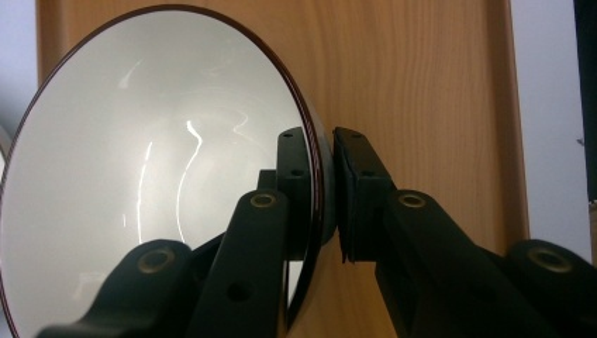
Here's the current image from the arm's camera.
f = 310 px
1. I'd like the distance from the camera to the spot at column 454, row 171. Give it in mm. Digits only.
155
2. Depth to the spot at column 337, row 19, please. Give it in mm. Digits only.
167
3. Compare the depth of the spot at column 517, row 204 and the spot at column 21, row 111. Which is farther?
spot at column 21, row 111
4. please estimate depth for the spot at column 527, row 76
Give it in mm. Digits only.
151
5. What distance is the spot at column 31, row 66 from the camera at, in mm? Digits only.
207
